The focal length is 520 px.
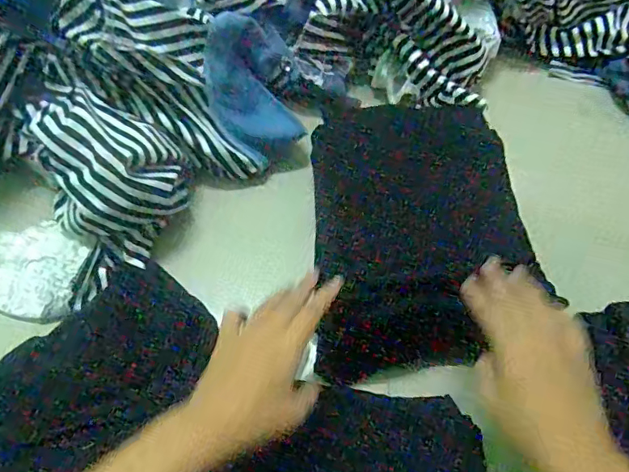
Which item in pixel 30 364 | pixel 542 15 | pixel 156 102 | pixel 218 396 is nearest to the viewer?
pixel 218 396

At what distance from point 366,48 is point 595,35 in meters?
0.27

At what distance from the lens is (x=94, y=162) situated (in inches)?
17.67

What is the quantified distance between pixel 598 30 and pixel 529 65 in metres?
0.08

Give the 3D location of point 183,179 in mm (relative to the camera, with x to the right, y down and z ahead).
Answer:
(-131, -57, 519)

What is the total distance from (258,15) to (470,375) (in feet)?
1.34

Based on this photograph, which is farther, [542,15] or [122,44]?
[542,15]

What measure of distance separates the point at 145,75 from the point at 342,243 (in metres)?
0.24

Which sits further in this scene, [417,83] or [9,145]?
[417,83]

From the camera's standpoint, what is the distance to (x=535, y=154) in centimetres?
68.3

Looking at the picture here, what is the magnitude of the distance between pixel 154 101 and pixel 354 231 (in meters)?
0.23

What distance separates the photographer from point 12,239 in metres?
0.50

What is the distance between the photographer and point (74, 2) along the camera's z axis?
1.483ft

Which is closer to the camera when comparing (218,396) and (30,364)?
(218,396)

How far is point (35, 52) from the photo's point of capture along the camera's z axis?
49.4 cm

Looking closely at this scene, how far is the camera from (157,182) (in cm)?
46.8

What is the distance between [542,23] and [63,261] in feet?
1.96

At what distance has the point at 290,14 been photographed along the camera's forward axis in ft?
1.82

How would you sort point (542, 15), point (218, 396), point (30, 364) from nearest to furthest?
1. point (218, 396)
2. point (30, 364)
3. point (542, 15)

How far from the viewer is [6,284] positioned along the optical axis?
492 millimetres

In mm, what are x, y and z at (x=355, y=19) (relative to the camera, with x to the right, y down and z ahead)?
(45, -239, 571)

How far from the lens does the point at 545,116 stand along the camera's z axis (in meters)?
0.67

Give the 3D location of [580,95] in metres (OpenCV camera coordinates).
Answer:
(0.331, -0.175, 0.643)
